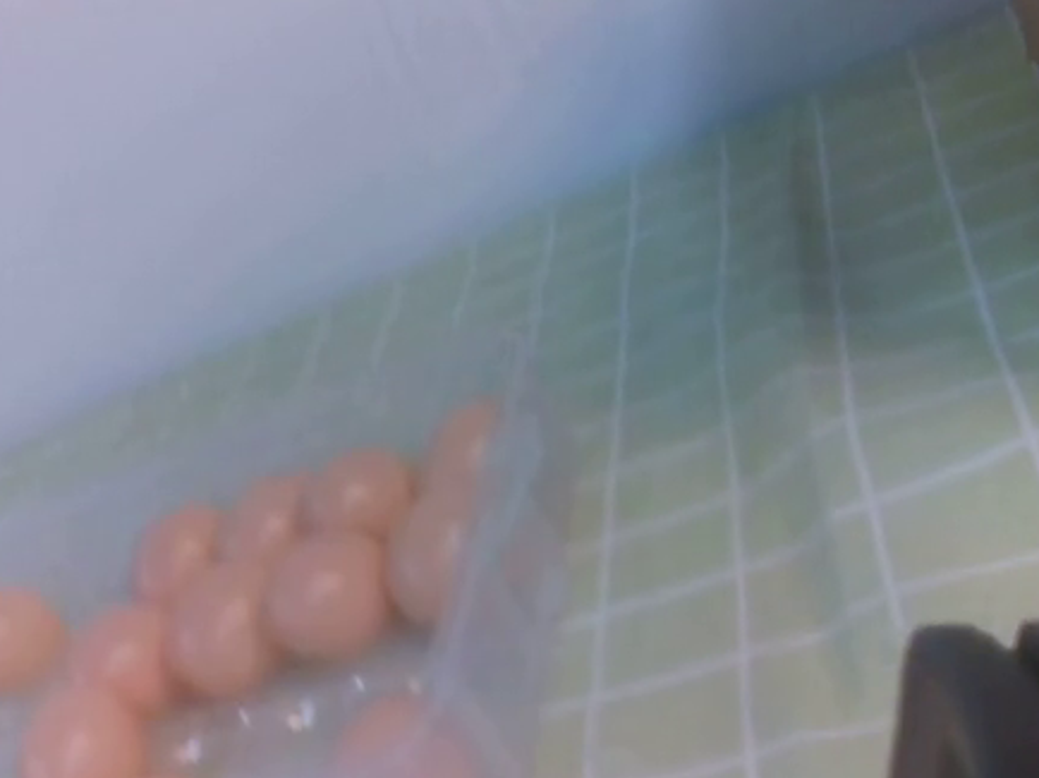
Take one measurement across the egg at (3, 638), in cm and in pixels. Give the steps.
Actual size ≈ 4.4 cm
Edges: (3, 590), (3, 693)
Size in pixels = 693 − 590 = 103 px
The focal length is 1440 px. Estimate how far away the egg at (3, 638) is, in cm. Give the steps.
Distance from the camera = focal length × actual size ÷ size in pixels = 1440 × 4.4 ÷ 103 = 61.5 cm
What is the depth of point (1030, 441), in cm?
41.7
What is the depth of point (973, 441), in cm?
43.0
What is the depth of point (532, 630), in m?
0.45
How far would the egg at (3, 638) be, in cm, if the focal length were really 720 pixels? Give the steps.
Distance from the camera = focal length × actual size ÷ size in pixels = 720 × 4.4 ÷ 103 = 30.8 cm
